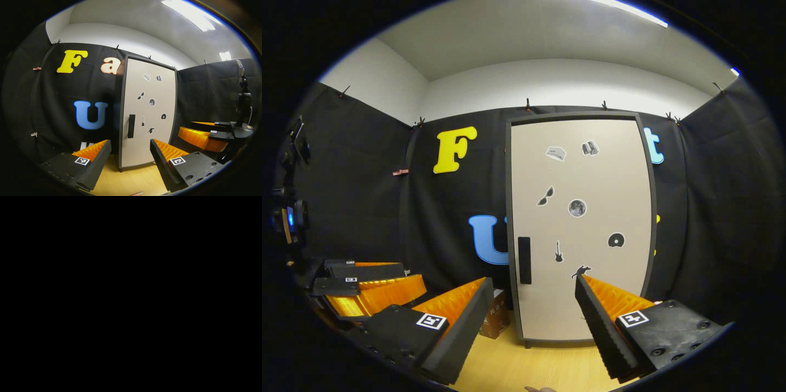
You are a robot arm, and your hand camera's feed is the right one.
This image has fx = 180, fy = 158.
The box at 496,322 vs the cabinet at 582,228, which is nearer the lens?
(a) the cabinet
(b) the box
(a) the cabinet
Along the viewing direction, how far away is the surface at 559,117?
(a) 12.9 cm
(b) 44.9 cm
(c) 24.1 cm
(b) 44.9 cm
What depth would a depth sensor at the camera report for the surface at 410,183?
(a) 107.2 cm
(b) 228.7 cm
(a) 107.2 cm
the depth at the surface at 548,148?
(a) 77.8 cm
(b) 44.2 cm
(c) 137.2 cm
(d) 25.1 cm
(b) 44.2 cm
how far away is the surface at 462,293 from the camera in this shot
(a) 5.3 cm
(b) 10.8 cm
(b) 10.8 cm
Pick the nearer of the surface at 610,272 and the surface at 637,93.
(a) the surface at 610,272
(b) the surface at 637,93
(a) the surface at 610,272
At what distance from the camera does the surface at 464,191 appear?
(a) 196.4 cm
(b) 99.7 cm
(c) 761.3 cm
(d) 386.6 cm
(b) 99.7 cm
